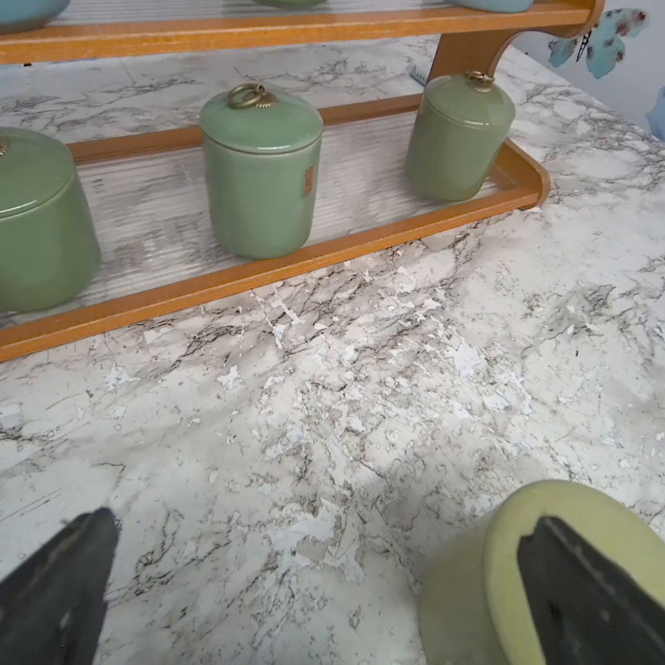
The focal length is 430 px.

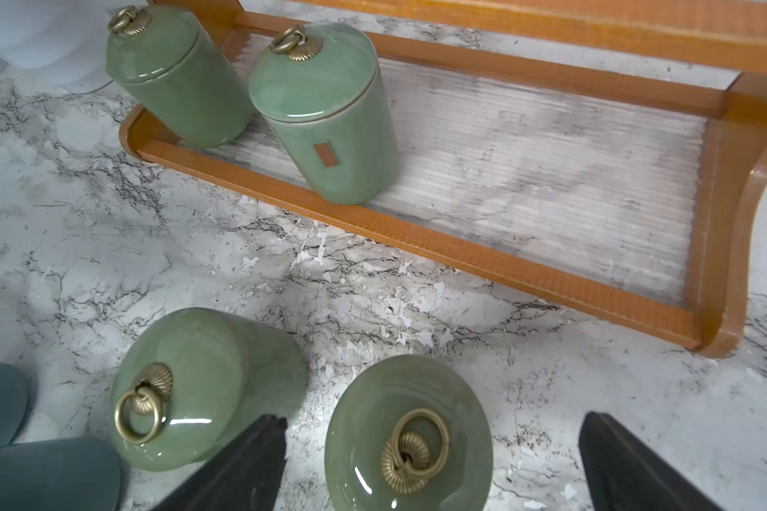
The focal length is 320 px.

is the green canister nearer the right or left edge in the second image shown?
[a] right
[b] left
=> b
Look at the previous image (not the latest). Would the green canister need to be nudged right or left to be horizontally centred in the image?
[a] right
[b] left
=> b
